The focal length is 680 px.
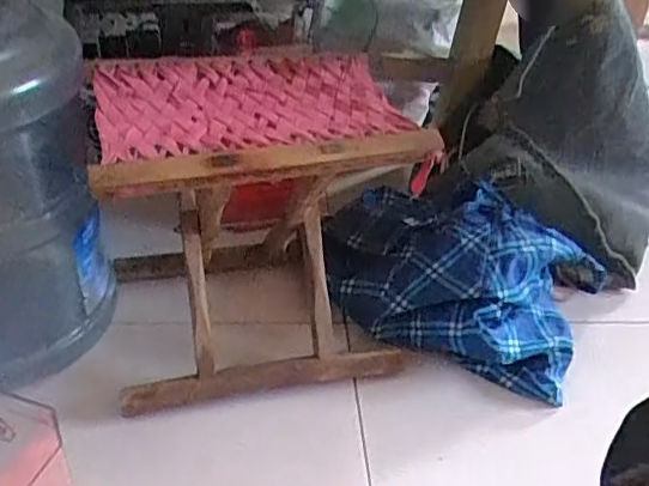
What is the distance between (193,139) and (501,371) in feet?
1.47

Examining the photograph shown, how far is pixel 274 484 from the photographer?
71.7cm

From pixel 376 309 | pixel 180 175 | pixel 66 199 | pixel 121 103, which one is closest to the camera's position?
pixel 180 175

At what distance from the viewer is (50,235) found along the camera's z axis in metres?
0.72

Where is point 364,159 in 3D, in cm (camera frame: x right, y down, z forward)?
(3.8, -7.8, 63.6)

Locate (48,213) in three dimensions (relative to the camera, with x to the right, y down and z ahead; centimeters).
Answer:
(-29.0, -3.1, 71.3)

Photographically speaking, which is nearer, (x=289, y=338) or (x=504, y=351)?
(x=504, y=351)

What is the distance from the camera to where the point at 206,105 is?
0.67 meters

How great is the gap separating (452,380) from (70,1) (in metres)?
0.95

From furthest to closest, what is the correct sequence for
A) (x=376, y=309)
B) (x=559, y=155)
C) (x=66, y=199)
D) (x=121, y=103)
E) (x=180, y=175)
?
(x=559, y=155) > (x=376, y=309) > (x=66, y=199) > (x=121, y=103) > (x=180, y=175)

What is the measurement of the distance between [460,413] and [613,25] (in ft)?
1.82

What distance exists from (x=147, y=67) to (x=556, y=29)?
47.6cm

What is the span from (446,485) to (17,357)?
1.545 ft

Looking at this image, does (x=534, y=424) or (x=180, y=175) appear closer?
(x=180, y=175)

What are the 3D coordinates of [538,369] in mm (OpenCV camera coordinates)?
(254, 150, 806)

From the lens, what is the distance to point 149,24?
1148mm

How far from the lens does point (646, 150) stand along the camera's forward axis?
1.01 metres

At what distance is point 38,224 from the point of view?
0.71 meters

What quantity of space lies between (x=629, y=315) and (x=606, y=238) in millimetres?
114

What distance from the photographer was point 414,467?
2.374 feet

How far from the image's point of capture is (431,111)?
1.27 m

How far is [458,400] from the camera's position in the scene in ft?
2.61

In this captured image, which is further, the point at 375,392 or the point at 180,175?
the point at 375,392
